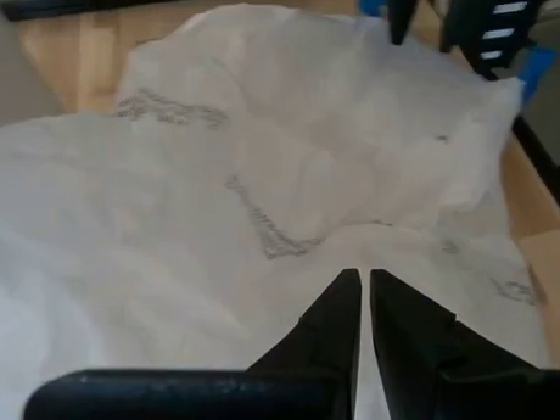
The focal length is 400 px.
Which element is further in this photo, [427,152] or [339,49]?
[339,49]

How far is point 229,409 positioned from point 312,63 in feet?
1.07

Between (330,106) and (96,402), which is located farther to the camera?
(330,106)

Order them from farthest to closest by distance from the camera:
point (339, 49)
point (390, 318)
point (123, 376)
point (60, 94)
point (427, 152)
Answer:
point (60, 94) → point (339, 49) → point (427, 152) → point (390, 318) → point (123, 376)

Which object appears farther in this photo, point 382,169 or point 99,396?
point 382,169

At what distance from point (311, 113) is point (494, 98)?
153 mm

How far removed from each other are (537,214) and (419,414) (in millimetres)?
324

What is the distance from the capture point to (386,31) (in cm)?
34.3

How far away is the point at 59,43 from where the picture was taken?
1.471 ft

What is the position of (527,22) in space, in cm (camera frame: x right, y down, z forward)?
(38.7, -29.4, 57.5)

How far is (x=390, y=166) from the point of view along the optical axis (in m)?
0.29

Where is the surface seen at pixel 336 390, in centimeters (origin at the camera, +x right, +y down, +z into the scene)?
(0.5, 1.6, 3.4)

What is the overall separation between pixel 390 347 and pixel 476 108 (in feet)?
0.93

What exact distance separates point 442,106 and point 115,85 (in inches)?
12.44

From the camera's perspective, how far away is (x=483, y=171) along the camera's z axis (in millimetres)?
277

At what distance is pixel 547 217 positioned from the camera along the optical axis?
313 millimetres

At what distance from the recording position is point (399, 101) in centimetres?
31.1

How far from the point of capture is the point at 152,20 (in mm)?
463

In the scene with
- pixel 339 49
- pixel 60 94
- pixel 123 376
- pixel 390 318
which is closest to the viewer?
pixel 123 376

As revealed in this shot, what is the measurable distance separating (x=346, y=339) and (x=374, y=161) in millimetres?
244

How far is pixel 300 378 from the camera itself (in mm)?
34

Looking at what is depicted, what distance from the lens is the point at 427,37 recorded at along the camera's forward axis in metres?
0.43

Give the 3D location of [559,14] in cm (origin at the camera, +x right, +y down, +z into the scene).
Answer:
(127.2, -89.7, 166.1)
